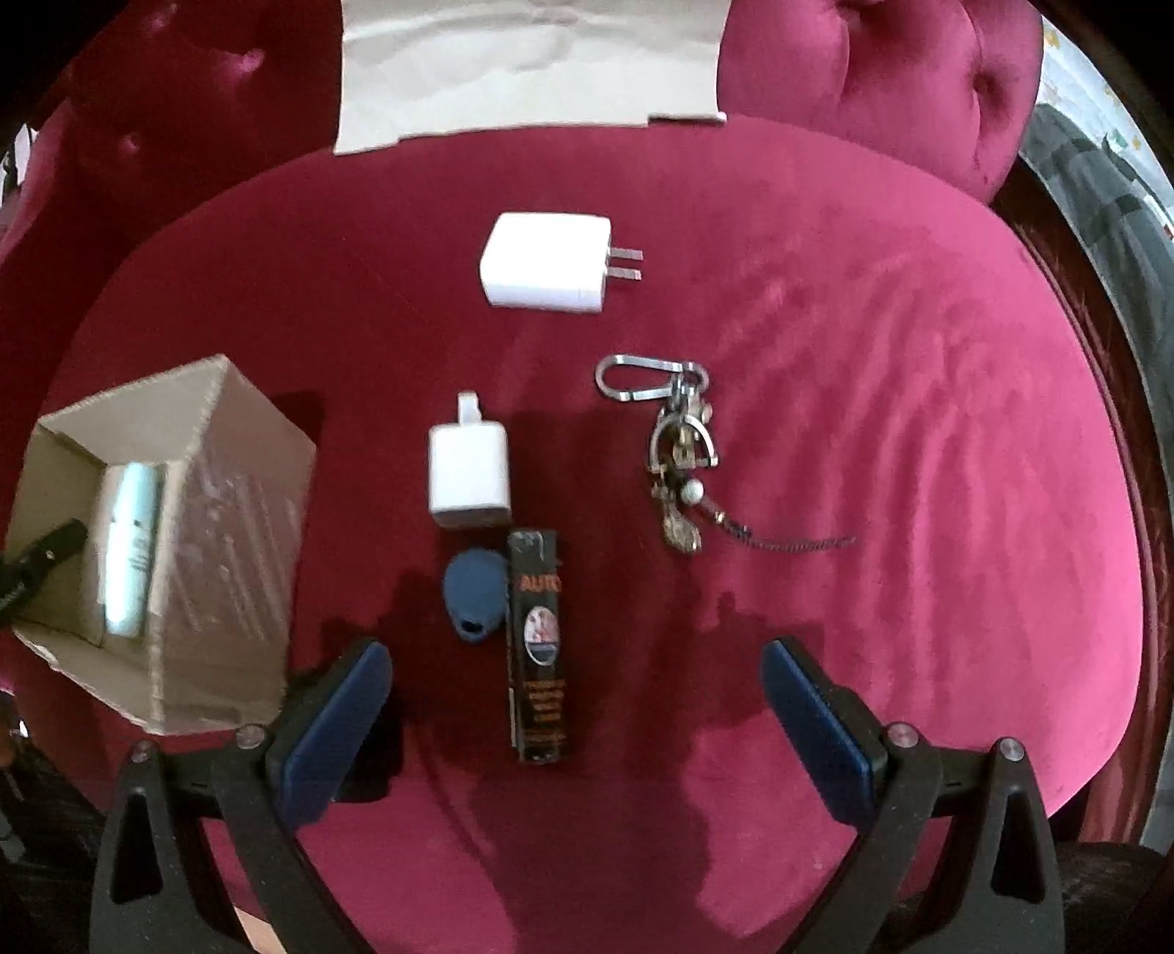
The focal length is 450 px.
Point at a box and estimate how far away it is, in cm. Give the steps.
Location: (532, 634)
Edge pixels: (507, 647), (562, 645)
Span in the image = √((562 − 507)² + (647 − 645)²) = 55 px
Actual span ≈ 1.8 cm
Distance = focal length × actual span ÷ span in the image = 450 × 1.8 ÷ 55 = 14.7 cm
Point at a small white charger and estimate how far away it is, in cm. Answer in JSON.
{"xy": [540, 260], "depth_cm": 16.5}
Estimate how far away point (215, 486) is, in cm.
10.4
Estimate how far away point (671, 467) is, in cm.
16.3
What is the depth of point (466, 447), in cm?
14.5
